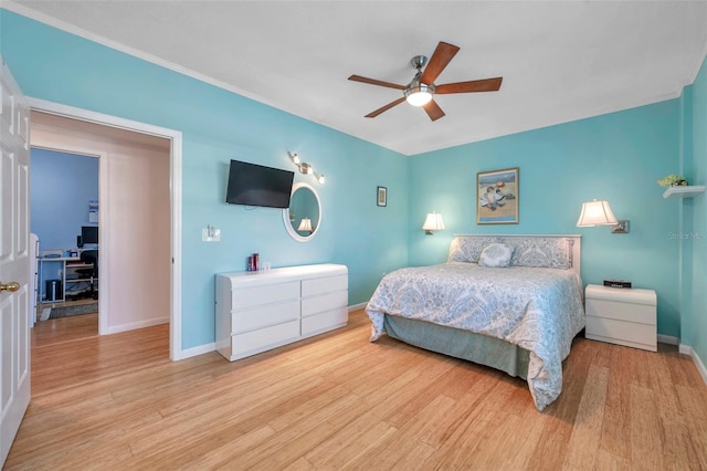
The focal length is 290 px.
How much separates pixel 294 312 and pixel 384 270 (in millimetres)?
2255

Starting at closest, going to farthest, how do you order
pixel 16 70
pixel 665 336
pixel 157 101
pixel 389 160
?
pixel 16 70
pixel 157 101
pixel 665 336
pixel 389 160

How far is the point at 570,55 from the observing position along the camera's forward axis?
2.45 meters

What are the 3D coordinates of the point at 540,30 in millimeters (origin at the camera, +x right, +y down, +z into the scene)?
(1381, -1512, 2143)

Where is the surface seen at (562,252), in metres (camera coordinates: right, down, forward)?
(2.68, 0.22, 3.72)

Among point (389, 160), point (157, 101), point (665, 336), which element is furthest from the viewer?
point (389, 160)

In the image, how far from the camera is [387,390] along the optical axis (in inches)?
87.0

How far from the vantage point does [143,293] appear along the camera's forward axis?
373 centimetres

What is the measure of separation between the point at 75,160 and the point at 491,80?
24.9 ft

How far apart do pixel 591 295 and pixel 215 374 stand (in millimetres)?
3865

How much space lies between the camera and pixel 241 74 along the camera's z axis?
2.79 metres

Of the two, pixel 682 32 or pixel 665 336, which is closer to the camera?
pixel 682 32

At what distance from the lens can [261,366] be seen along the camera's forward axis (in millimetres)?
2604

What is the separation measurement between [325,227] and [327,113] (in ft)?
4.80

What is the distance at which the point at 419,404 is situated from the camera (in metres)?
2.04

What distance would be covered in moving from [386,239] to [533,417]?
3.38 m

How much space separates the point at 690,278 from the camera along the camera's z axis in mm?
2859

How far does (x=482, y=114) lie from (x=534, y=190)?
1345 millimetres

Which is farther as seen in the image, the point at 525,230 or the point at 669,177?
the point at 525,230

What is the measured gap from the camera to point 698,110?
265 centimetres

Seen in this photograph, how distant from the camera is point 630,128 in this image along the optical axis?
340 cm

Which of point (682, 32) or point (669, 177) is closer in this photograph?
point (682, 32)

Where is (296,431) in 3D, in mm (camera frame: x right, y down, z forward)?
(-344, 1184, 1754)
